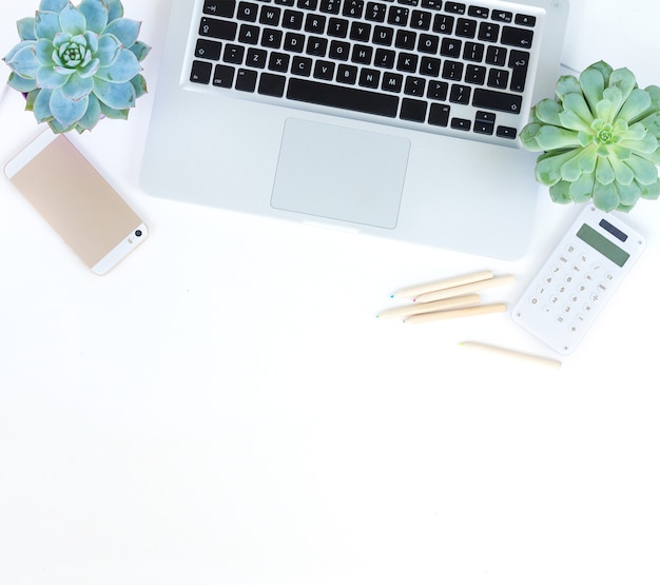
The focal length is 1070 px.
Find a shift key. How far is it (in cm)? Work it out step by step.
Position in the image: (497, 100)
Edges: (473, 97), (521, 104)
Size in pixels = √((521 - 473)² + (104 - 97)²) = 49 px
Physical size ≈ 3.9 cm
Depth = focal length · physical size / size in pixels = 1070 · 3.9 / 49 = 85.2 cm
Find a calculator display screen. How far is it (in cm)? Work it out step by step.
Position in the image: (603, 245)
Edges: (579, 229), (625, 261)
Size in pixels = √((625 - 579)² + (261 - 229)²) = 56 px
Physical size ≈ 4.8 cm
Depth = focal length · physical size / size in pixels = 1070 · 4.8 / 56 = 91.7 cm
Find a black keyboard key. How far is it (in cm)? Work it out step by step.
Position in the image: (343, 97)
Edges: (289, 88), (398, 108)
Size in pixels = √((398 - 289)² + (108 - 88)²) = 111 px
Physical size ≈ 9.1 cm
Depth = focal length · physical size / size in pixels = 1070 · 9.1 / 111 = 87.7 cm
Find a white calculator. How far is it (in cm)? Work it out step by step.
Position in the image: (578, 279)
Edges: (537, 336), (620, 220)
Size in pixels = √((620 - 537)² + (336 - 220)²) = 143 px
Physical size ≈ 12.1 cm
Depth = focal length · physical size / size in pixels = 1070 · 12.1 / 143 = 90.5 cm
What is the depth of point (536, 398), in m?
0.92
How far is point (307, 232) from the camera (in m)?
0.92
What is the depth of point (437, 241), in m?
0.90
